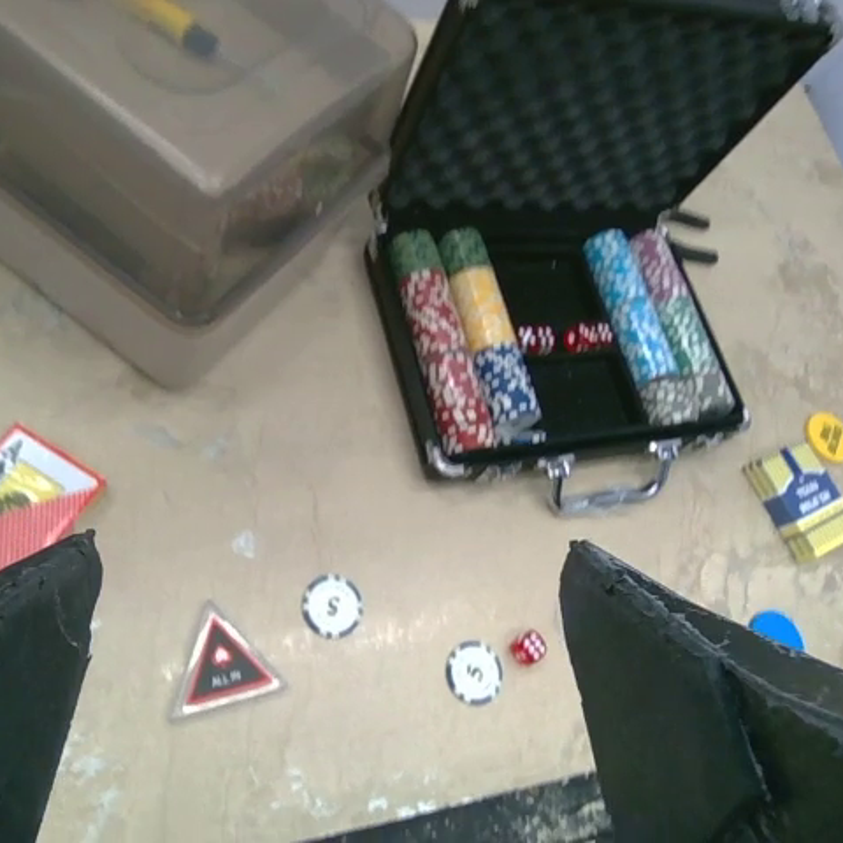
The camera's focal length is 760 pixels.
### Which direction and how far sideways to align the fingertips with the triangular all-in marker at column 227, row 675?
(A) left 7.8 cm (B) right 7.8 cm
A

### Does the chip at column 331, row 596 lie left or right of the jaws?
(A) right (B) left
B

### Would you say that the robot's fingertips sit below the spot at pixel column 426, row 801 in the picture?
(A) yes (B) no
B

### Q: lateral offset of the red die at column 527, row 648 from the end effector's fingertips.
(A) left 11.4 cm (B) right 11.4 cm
B

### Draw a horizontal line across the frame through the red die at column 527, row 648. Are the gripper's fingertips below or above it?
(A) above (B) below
A

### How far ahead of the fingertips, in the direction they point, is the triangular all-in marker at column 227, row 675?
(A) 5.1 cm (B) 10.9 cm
B

